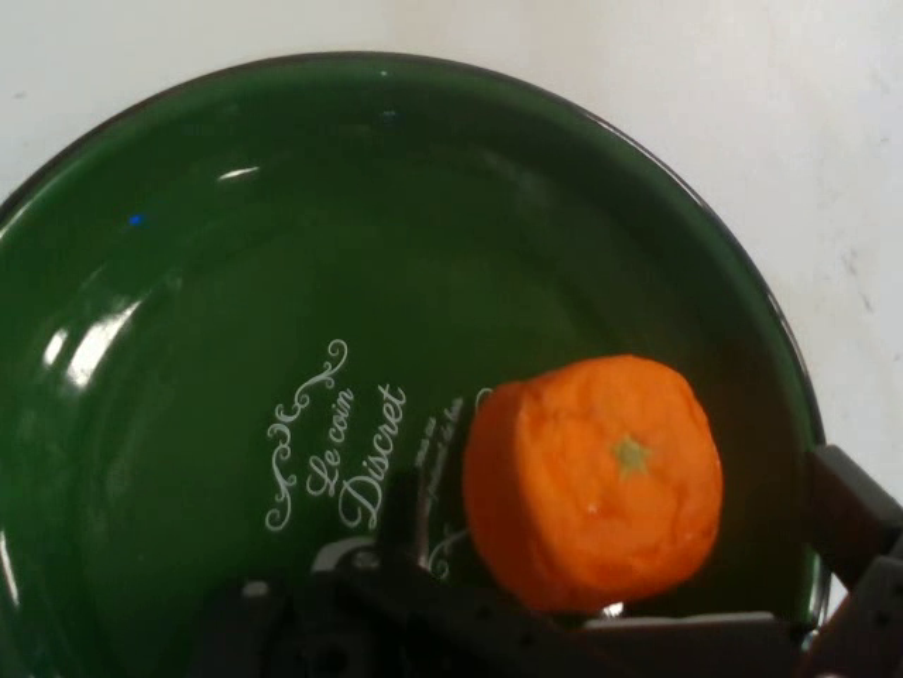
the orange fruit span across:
6.5 cm
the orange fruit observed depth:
18.9 cm
